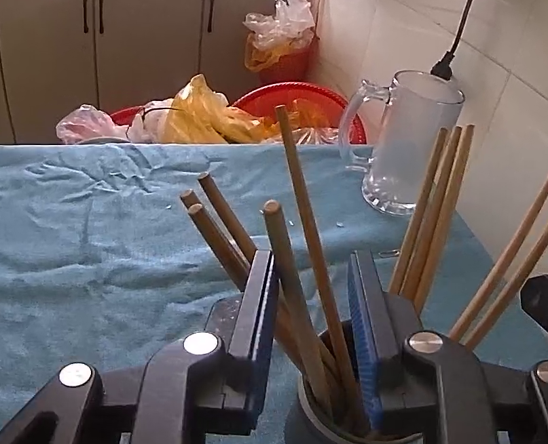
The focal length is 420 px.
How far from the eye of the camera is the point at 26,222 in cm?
37.6

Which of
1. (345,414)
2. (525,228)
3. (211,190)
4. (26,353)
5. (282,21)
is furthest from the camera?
(282,21)

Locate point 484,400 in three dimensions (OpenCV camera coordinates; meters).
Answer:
(0.038, 0.035, 0.066)

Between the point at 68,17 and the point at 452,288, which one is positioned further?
the point at 68,17

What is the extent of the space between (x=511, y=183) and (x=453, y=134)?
1.290 ft

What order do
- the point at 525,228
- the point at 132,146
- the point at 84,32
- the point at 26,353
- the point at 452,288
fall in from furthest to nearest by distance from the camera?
the point at 84,32, the point at 132,146, the point at 452,288, the point at 26,353, the point at 525,228

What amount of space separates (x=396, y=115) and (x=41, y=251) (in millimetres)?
378

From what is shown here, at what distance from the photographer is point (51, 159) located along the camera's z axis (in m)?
0.449

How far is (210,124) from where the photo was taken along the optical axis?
0.781 meters

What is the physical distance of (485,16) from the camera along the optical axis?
511 millimetres

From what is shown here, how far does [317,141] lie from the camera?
2.632ft

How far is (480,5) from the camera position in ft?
1.695

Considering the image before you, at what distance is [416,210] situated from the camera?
0.222 meters

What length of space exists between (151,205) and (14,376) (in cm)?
22.7

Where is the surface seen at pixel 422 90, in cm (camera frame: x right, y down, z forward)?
(16.1, -14.1, 41.7)

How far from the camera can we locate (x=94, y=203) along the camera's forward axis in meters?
0.414

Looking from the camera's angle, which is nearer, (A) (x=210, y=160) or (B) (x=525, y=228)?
(B) (x=525, y=228)

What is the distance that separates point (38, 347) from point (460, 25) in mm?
676

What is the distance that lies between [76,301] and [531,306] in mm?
328

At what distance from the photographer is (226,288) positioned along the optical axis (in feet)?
1.196

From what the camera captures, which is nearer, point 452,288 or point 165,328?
point 165,328

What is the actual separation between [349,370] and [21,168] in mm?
422

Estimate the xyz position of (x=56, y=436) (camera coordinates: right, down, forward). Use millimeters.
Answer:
(-39, 39, 59)
